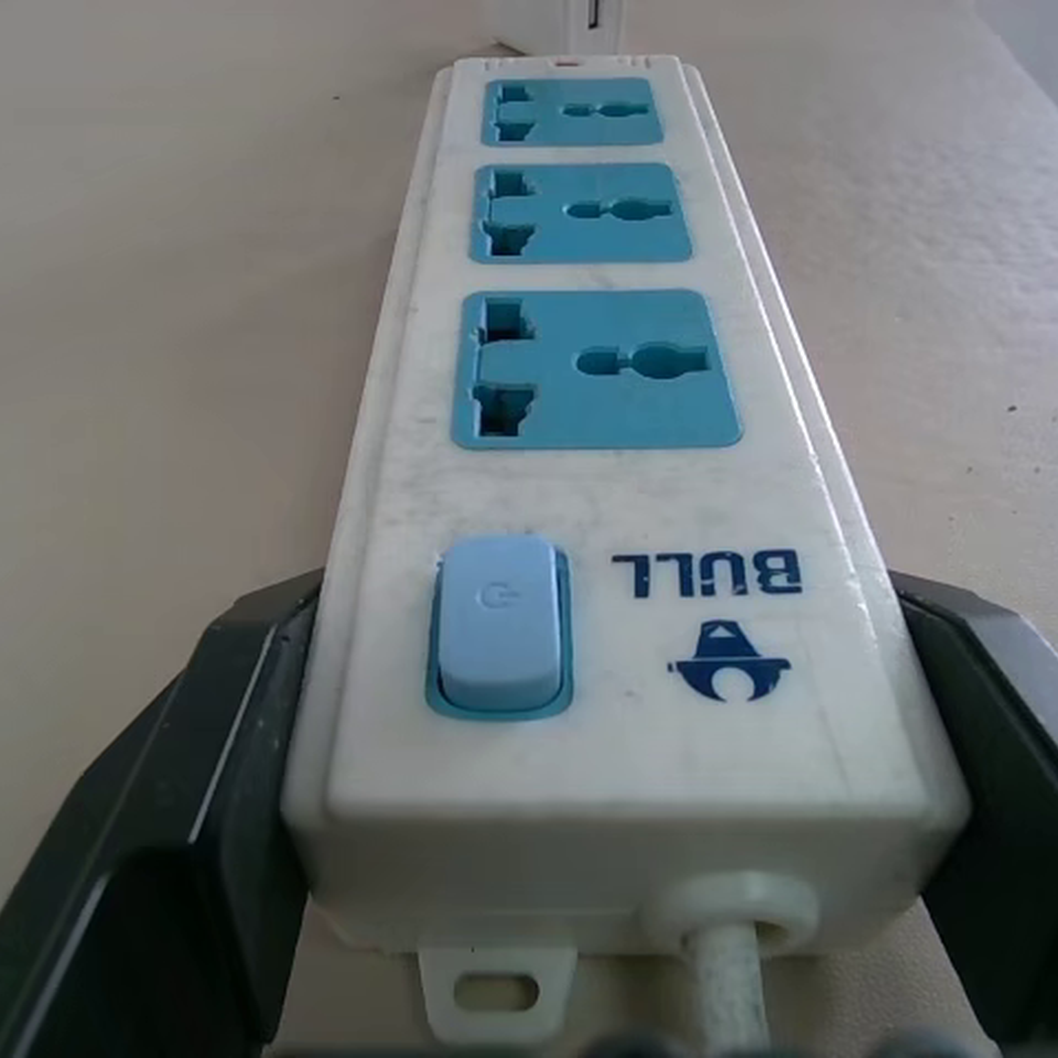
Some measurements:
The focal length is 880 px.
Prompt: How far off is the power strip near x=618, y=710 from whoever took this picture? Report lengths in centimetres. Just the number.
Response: 7.4

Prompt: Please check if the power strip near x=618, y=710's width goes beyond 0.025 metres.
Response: yes

